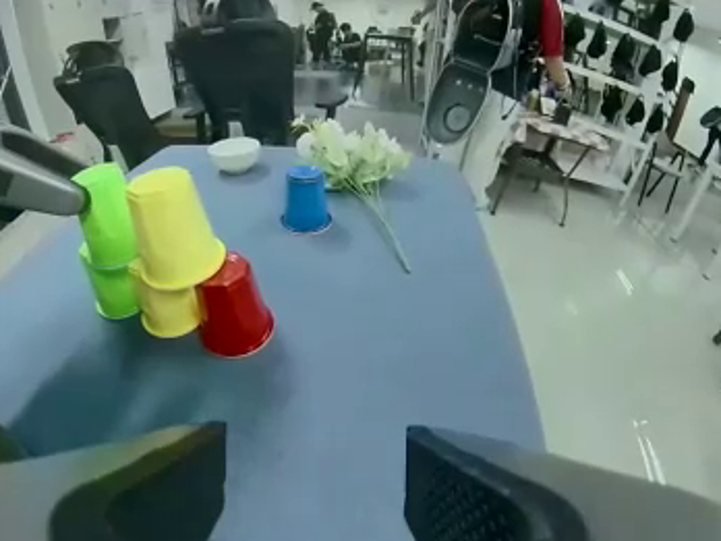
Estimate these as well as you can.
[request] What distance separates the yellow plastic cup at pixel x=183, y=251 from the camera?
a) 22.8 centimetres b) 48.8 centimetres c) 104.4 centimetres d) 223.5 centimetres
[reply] a)
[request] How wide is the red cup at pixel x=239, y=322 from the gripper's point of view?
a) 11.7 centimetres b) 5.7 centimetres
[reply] b)
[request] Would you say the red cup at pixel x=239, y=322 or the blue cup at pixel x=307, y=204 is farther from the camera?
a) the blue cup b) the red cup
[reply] a)
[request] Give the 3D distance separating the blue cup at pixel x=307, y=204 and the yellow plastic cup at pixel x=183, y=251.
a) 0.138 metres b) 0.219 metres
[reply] b)
